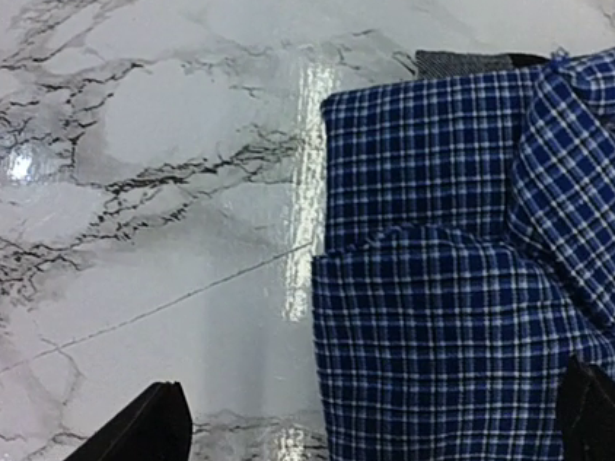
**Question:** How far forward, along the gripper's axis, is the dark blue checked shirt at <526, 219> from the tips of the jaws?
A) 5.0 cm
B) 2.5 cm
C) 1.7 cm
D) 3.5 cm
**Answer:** A

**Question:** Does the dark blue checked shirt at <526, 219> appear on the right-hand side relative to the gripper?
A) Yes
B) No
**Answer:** A

